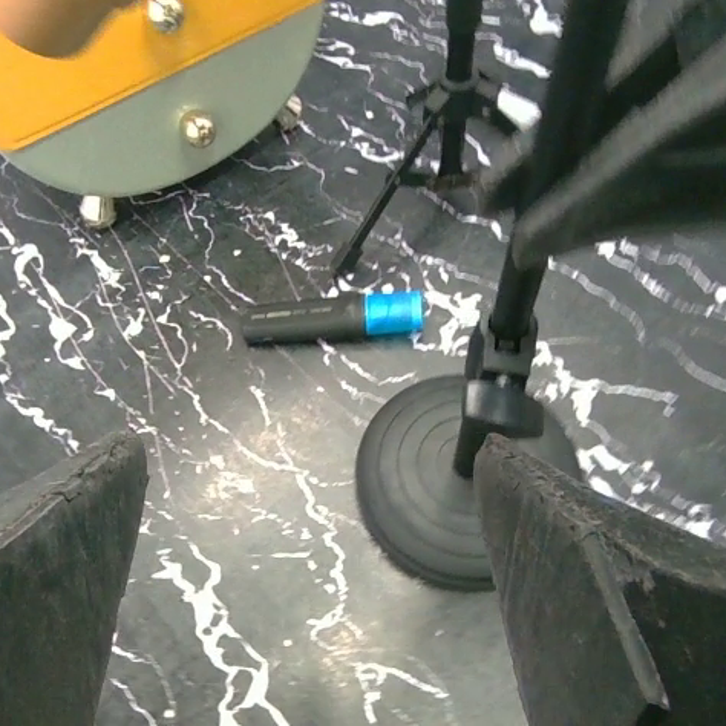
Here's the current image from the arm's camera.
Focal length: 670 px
(1) Estimate depth: the microphone.
Solution: Approximately 382mm.
(2) Which one is closer to the fingertips here, the small black tripod at [458, 98] or the small blue cylinder?
Solution: The small blue cylinder.
(3) In which lateral direction, left or right, does the microphone sit relative to the gripper?
Solution: Right.
